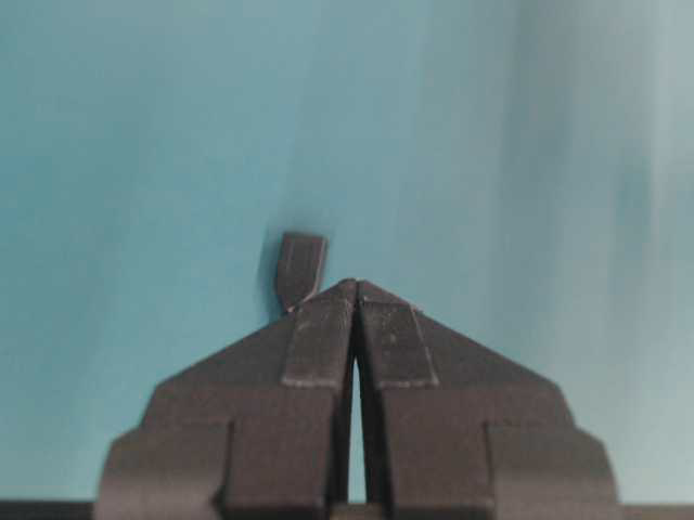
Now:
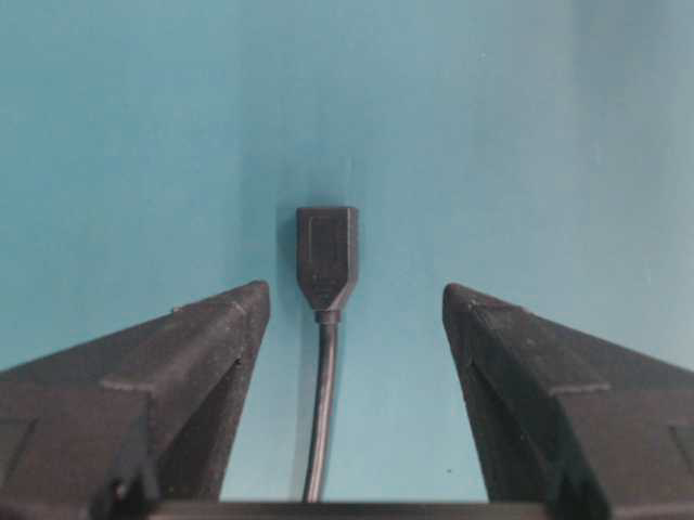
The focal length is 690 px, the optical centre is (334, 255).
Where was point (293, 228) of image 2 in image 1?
[278, 246]
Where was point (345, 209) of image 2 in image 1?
[321, 237]
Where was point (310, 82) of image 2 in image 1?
[309, 148]
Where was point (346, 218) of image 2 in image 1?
[320, 244]
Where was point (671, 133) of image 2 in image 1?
[555, 236]
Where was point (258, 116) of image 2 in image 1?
[266, 163]
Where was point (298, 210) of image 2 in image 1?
[284, 235]
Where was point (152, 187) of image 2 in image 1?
[174, 198]
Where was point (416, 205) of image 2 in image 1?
[370, 250]
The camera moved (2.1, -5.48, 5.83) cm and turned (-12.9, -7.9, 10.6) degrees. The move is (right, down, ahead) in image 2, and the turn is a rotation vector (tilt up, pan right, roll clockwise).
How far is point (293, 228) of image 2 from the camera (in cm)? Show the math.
In image 1: (278, 246)
Lens distortion: small
With the camera's turn undone = (278, 246) rotated by (12.9, 7.9, -10.6) degrees = (358, 90)
Shift in y = 90 - 228 = -138 px
Pixels from centre = 90 - 255 = -165 px
Depth = (focal length · move down - pixels from centre · move ahead) / shift = (690 · (-5.48) - (-165) · 5.83) / (-138) = (-3781.2 - (-961.95)) / (-138) = -2819.25 / (-138) = 20.4 cm
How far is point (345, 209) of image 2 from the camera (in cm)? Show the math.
In image 1: (321, 237)
Lens distortion: small
With the camera's turn undone = (321, 237) rotated by (12.9, 7.9, -10.6) degrees = (399, 72)
Shift in y = 72 - 209 = -137 px
Pixels from centre = 72 - 255 = -183 px
Depth = (focal length · move down - pixels from centre · move ahead) / shift = (690 · (-5.48) - (-183) · 5.83) / (-137) = (-3781.2 - (-1066.89)) / (-137) = -2714.31 / (-137) = 19.8 cm
